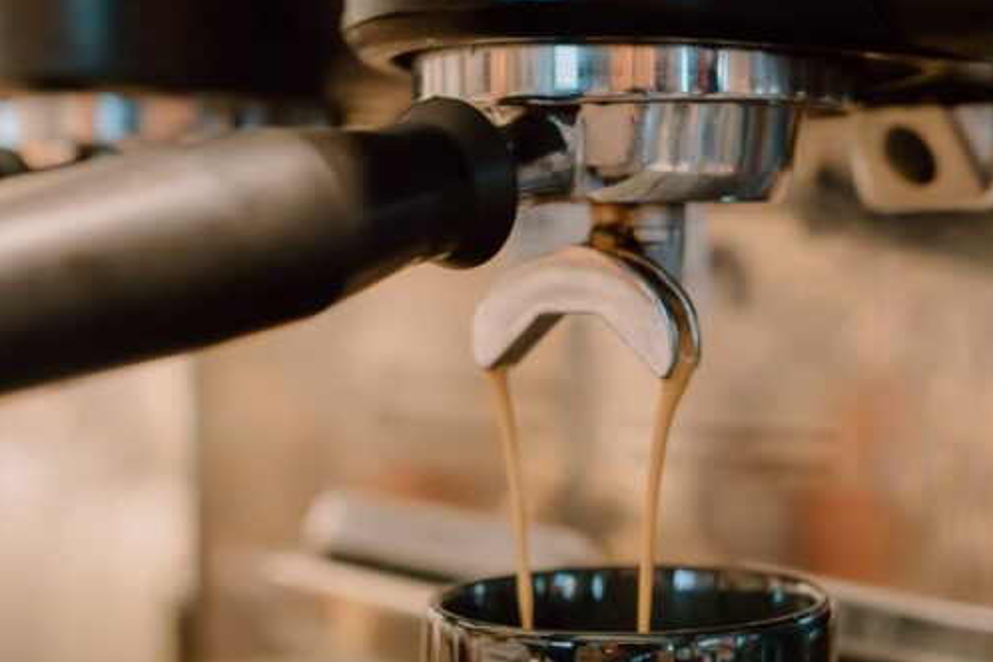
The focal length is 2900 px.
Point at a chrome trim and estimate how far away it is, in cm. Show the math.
Location: (629, 72)
Edges: (413, 68), (850, 76)
Size in pixels = sqrt((850 - 413)^2 + (76 - 68)^2) = 437 px
Actual size: about 7.2 cm
Depth = focal length * actual size / size in pixels = 2900 * 7.2 / 437 = 47.8 cm
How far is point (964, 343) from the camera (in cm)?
65.8
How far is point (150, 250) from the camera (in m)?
0.39
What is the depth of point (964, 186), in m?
0.65
